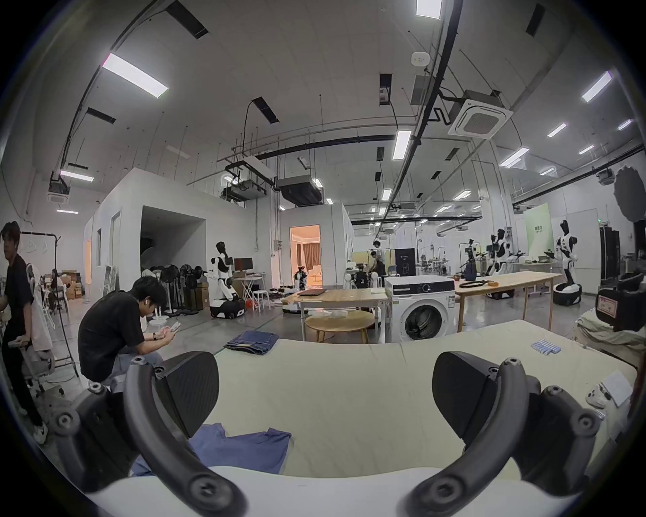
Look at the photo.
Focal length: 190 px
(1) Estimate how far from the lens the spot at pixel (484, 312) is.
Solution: 2.695 meters.
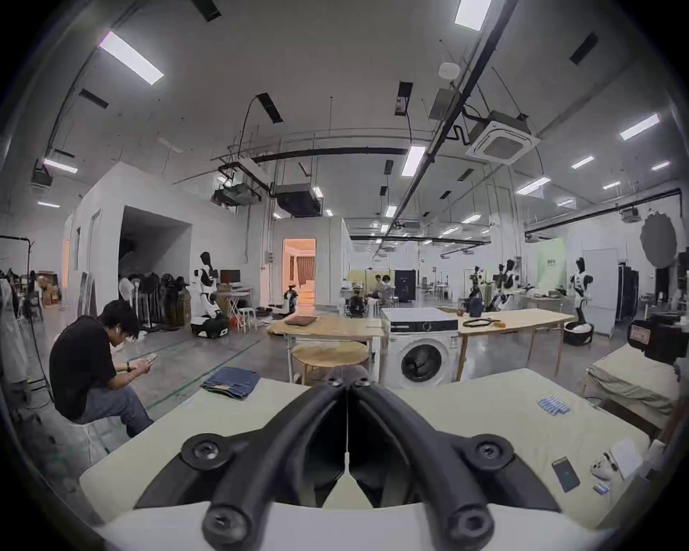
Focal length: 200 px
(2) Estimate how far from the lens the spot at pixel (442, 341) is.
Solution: 1.476 meters.
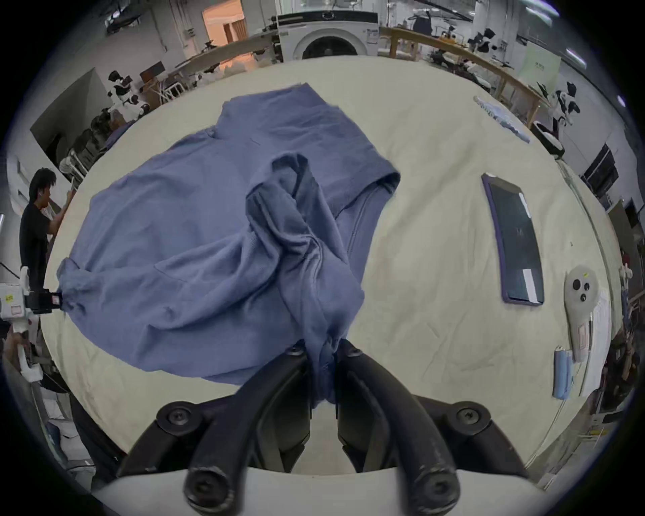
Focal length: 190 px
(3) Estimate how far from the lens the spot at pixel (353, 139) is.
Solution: 0.174 meters.
